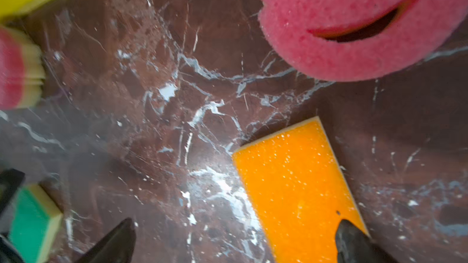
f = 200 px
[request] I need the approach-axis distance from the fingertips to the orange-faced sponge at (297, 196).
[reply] Looking down the gripper's axis, the fingertips are behind the orange-faced sponge at (297, 196) by 4 centimetres.
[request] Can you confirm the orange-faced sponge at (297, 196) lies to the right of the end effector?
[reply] yes
